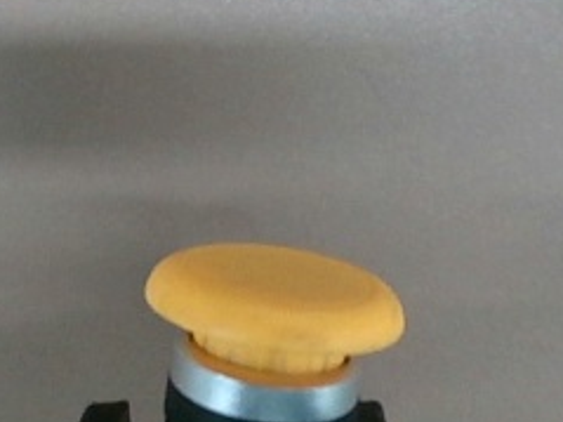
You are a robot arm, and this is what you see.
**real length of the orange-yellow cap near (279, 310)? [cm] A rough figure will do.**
about 4 cm

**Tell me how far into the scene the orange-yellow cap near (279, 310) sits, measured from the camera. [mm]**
about 136 mm

